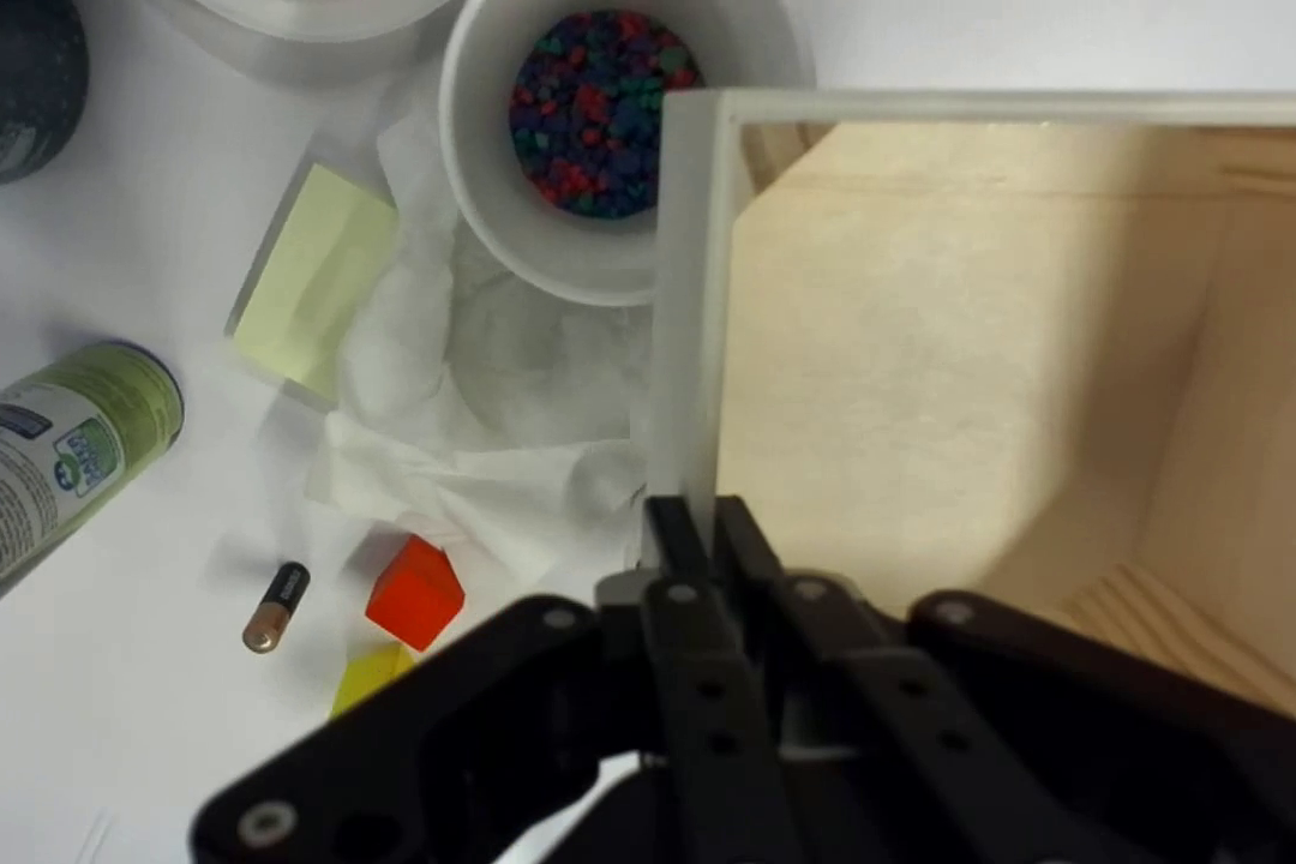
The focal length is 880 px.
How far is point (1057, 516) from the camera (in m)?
0.230
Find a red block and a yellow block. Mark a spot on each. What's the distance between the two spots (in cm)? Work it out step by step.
Red block: at (419, 595), depth ≈ 33.9 cm
Yellow block: at (312, 280), depth ≈ 31.6 cm
Offset across the image ≈ 12.3 cm
Depth offset = 33.9 − 31.6 = 2.3 cm
Distance = √(offset across the image² + depth offset²) = √(12.3² + 2.3²) = 12.5 cm
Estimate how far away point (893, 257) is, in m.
0.205
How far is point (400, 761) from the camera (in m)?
0.093
